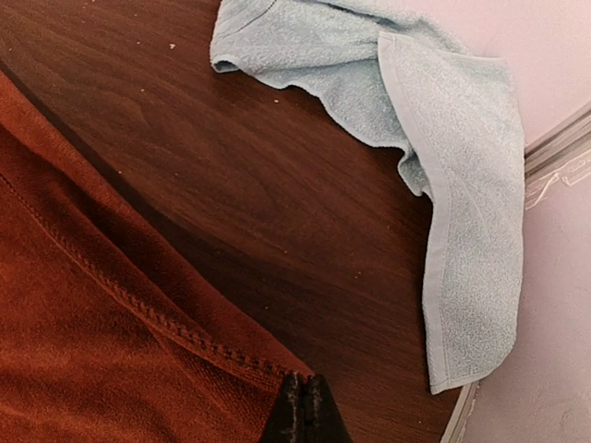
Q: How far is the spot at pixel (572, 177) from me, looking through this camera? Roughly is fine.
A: 10 in
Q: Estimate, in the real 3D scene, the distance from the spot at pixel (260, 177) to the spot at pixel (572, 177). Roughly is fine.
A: 13 in
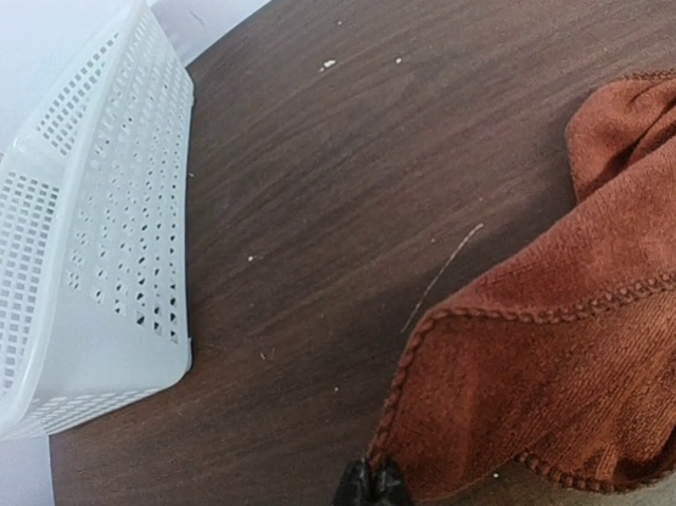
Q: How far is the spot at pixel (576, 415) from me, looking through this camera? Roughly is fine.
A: 4 in
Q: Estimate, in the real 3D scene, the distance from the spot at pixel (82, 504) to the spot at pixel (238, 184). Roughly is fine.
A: 11 in
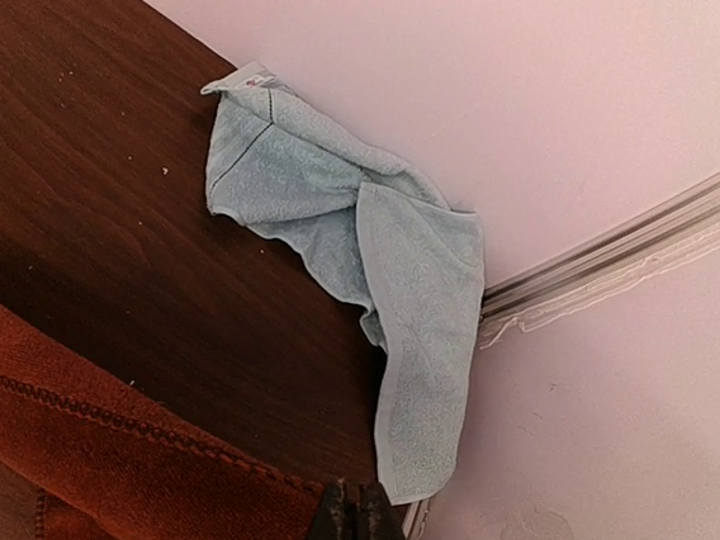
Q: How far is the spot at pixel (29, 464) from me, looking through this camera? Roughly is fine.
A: 4 in
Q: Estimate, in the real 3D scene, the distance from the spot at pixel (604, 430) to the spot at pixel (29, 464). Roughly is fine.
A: 15 in
